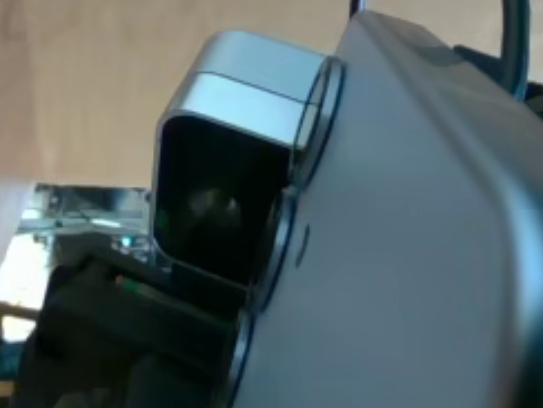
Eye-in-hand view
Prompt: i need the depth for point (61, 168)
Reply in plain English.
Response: Point (61, 168) lies at roughly 960 mm from the camera.

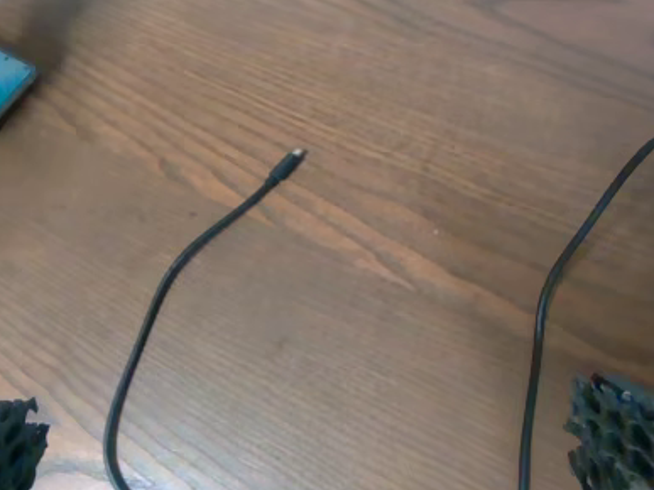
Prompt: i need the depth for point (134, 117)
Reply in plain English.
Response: Point (134, 117) lies at roughly 422 mm from the camera.

